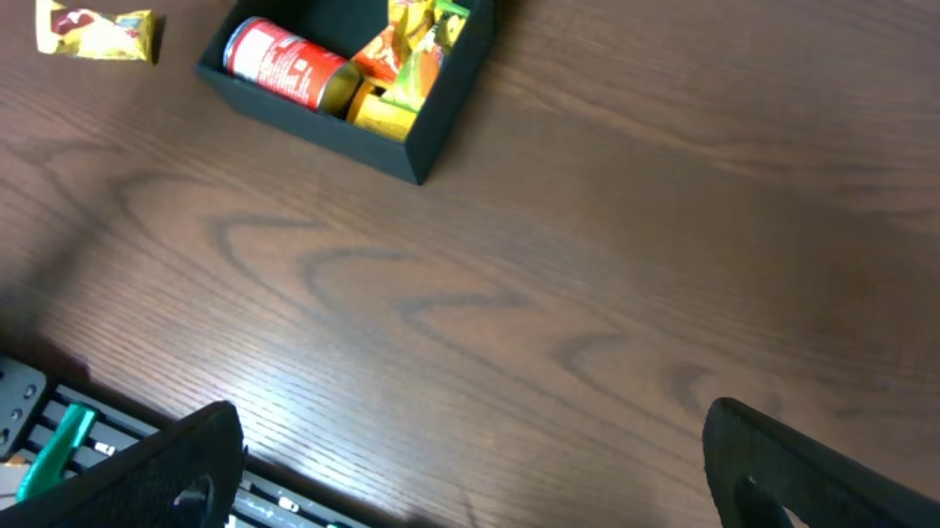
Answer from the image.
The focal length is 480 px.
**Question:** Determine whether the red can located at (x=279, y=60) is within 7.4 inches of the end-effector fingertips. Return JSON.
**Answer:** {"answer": false}

